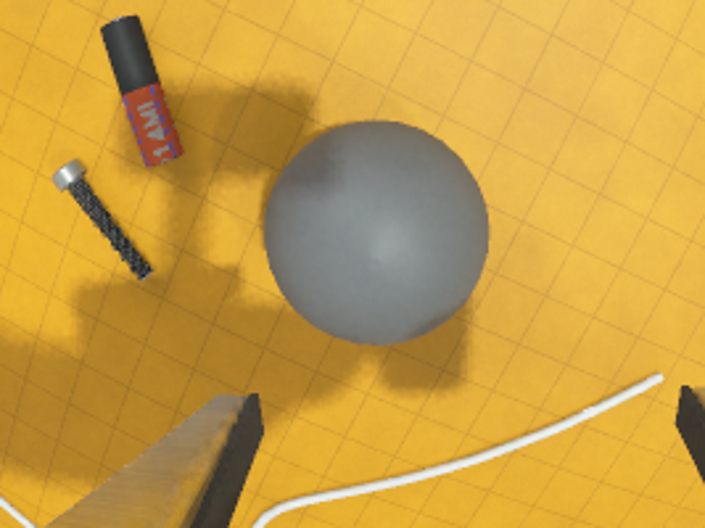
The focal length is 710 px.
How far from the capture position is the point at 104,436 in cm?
27.5

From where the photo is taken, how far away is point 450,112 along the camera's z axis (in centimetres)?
23.3

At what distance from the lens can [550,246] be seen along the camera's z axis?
24.4 centimetres

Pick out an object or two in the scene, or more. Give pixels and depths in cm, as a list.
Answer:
- bolt (99, 215): 23.9 cm
- battery (141, 91): 22.2 cm
- ball (376, 233): 17.8 cm

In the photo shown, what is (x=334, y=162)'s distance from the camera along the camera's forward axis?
0.186m

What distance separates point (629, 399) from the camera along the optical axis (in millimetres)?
261

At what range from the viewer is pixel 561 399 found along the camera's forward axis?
26.1cm

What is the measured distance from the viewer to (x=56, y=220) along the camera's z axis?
251 millimetres

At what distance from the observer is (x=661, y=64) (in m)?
0.224

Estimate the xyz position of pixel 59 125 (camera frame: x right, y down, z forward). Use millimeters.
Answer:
(-107, -47, 241)
